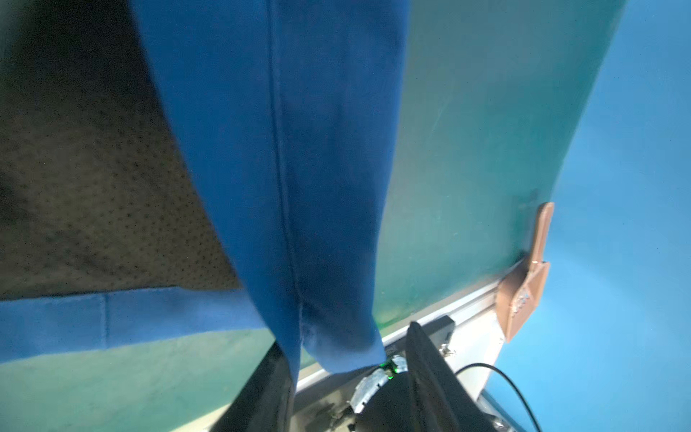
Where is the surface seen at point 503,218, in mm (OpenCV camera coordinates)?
(168, 18, 259)

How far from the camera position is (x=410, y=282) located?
0.204 m

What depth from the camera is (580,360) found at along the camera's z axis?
32.8cm

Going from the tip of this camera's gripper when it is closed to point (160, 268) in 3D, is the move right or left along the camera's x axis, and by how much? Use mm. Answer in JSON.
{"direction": "left", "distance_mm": 71}

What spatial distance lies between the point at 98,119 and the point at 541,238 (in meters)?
0.379

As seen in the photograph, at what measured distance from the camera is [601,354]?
12.18 inches

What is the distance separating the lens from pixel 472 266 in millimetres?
260

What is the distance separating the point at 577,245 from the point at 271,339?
1.223 feet

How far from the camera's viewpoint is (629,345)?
288 millimetres

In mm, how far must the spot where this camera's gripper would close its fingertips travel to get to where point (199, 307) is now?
66

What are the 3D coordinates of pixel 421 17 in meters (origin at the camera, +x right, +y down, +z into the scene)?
(0.038, -0.086, 0.121)

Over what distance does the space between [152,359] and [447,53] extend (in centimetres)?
20.6

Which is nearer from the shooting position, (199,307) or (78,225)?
(78,225)

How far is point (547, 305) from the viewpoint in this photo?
34.2 cm

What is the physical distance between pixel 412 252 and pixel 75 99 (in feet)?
0.618

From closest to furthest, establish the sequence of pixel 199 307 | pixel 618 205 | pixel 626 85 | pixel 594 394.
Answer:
pixel 199 307, pixel 626 85, pixel 618 205, pixel 594 394

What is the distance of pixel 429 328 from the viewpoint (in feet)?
0.816

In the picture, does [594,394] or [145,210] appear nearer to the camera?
[145,210]

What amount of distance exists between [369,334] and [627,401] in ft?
1.363

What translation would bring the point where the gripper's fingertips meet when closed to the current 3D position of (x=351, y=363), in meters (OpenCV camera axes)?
(0.004, 0.032, 0.036)

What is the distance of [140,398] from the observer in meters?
0.110

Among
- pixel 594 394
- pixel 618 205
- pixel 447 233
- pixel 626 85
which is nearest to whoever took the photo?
pixel 447 233

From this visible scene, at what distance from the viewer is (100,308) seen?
88 mm

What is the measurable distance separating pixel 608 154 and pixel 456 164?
0.225 metres

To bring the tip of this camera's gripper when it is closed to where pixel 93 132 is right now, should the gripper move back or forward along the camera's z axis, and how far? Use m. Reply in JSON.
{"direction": "back", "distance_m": 0.023}

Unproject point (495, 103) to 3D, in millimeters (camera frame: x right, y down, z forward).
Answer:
(109, -66, 177)

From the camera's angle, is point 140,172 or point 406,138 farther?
point 406,138
